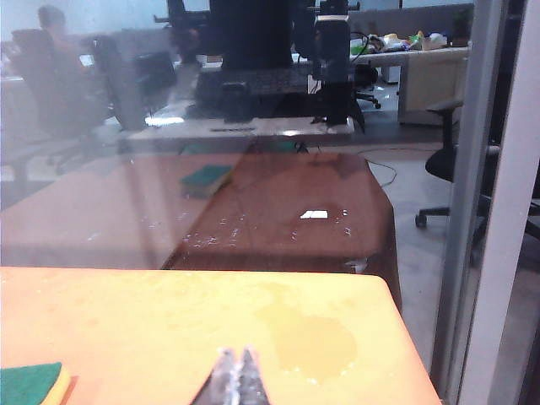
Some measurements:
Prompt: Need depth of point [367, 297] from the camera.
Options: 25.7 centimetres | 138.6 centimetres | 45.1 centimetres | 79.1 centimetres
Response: 45.1 centimetres

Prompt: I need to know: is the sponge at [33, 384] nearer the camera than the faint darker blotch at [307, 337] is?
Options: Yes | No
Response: Yes

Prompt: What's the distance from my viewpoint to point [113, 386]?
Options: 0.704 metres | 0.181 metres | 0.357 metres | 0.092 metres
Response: 0.357 metres

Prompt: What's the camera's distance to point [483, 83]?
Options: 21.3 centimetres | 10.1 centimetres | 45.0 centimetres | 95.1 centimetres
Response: 45.0 centimetres

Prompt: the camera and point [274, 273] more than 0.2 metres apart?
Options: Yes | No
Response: Yes

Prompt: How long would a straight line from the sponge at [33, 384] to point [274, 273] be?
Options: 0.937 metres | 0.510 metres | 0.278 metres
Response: 0.278 metres

